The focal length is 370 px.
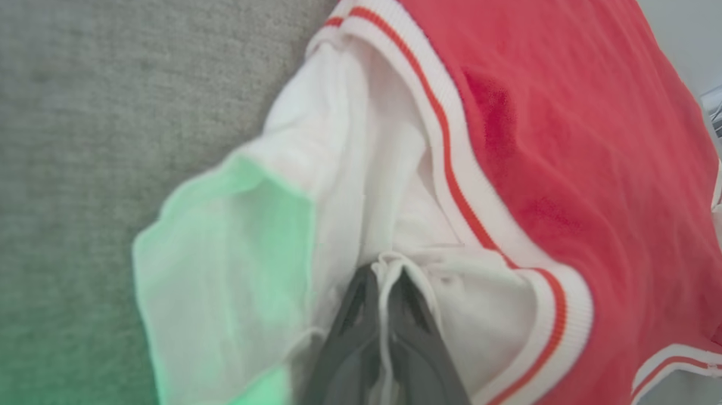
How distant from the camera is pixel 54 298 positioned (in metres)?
0.065

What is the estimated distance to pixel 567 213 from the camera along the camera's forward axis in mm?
134

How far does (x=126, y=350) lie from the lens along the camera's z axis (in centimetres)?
6.9

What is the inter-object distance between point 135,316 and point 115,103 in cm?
4.3

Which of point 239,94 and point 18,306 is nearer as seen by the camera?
point 18,306

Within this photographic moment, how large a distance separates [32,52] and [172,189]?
0.115 feet

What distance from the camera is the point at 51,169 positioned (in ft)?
0.231

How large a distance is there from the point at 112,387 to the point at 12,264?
2.7 cm

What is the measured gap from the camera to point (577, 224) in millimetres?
134

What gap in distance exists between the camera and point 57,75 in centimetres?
7.5

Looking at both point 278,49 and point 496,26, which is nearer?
point 278,49

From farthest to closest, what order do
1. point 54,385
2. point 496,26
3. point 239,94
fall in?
point 496,26, point 239,94, point 54,385

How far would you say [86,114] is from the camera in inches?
2.99

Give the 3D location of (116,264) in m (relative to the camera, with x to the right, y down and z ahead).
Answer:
(-0.046, 0.012, 0.071)

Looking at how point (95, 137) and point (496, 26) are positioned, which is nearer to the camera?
point (95, 137)

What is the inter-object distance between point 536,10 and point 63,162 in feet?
0.632

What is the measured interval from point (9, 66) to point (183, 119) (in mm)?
30

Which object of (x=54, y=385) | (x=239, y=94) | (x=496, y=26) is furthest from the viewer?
(x=496, y=26)

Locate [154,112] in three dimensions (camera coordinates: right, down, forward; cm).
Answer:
(-4.3, -1.9, 8.2)

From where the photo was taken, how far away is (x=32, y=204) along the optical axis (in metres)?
0.067

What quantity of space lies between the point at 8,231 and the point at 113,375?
0.030 meters

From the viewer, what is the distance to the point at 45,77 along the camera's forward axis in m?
0.074

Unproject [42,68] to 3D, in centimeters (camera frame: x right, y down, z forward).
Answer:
(-6.0, -2.5, 7.5)
